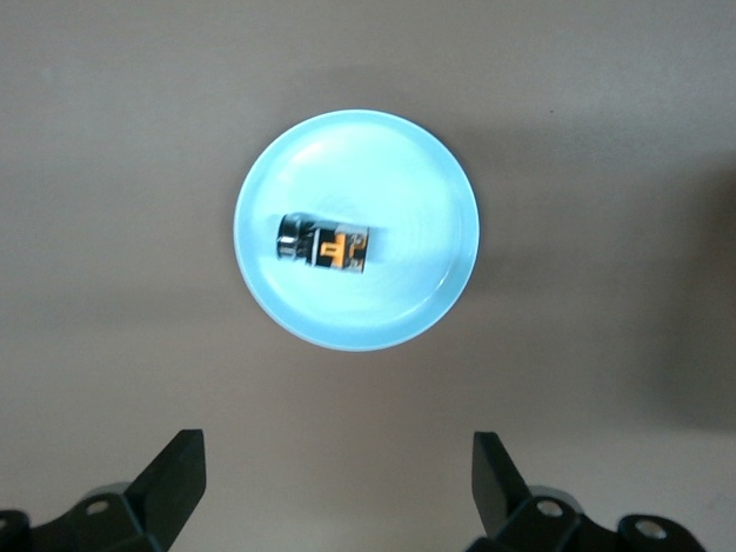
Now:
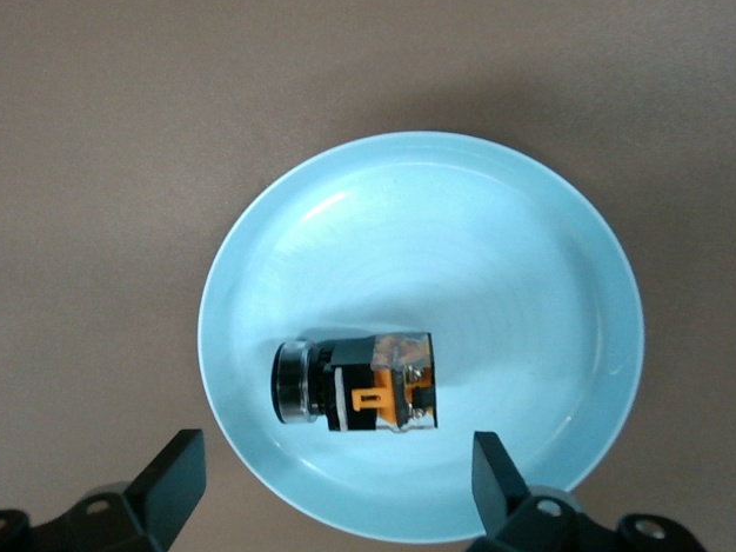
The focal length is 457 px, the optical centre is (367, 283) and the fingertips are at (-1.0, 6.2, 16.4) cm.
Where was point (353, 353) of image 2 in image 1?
[326, 225]
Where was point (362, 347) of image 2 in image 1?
[332, 223]
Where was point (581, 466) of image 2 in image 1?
[440, 309]
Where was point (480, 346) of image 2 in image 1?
[395, 241]
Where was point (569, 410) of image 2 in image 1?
[441, 279]
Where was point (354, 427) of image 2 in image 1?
[319, 264]
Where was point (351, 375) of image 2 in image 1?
[323, 234]
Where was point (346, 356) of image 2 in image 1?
[322, 225]
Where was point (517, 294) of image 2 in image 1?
[420, 215]
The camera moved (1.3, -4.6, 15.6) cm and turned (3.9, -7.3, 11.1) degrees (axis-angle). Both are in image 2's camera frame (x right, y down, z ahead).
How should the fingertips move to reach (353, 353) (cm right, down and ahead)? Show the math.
Same point in image 1: (326, 225)
Lens distortion: small
With the camera's turn undone = (326, 225) rotated by (-3.9, 7.3, -11.1) degrees = (377, 260)
Shift in y = 260 − 353 = -93 px
Pixels from centre = 260 − 283 = -23 px
Depth = (focal length × move down − pixels from centre × move ahead) ÷ shift = (457 × (-4.6) − (-23) × 15.6) ÷ (-93) = (-2102.2 − (-358.8)) ÷ (-93) = -1743.4 ÷ (-93) = 18.7 cm
Right of the camera = (x − centre x) × depth ÷ focal length = (353 − 367) × 18.7 ÷ 457 = -0.6 cm
Down from the camera = (y − centre y) × depth ÷ focal length = (353 − 283) × 18.7 ÷ 457 = 2.9 cm
Offset = (right, down, depth) − fingertips = (-0.6, 2.9, 18.7) − (-1.0, 6.2, 16.4) = (0.4, -3.3, 2.3) cm
Would closing now pinch that exact spot? no
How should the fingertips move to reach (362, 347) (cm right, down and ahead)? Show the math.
Same point in image 1: (332, 223)
Lens distortion: small
With the camera's turn undone = (332, 223) rotated by (-3.9, 7.3, -11.1) degrees = (382, 257)
Shift in y = 257 − 347 = -90 px
Pixels from centre = 257 − 283 = -26 px
Depth = (focal length × move down − pixels from centre × move ahead) ÷ shift = (457 × (-4.6) − (-26) × 15.6) ÷ (-90) = (-2102.2 − (-405.6)) ÷ (-90) = -1696.6 ÷ (-90) = 18.9 cm
Right of the camera = (x − centre x) × depth ÷ focal length = (362 − 367) × 18.9 ÷ 457 = -0.2 cm
Down from the camera = (y − centre y) × depth ÷ focal length = (347 − 283) × 18.9 ÷ 457 = 2.6 cm
Offset = (right, down, depth) − fingertips = (-0.2, 2.6, 18.9) − (-1.0, 6.2, 16.4) = (0.8, -3.6, 2.5) cm
Would closing now pinch that exact spot? no
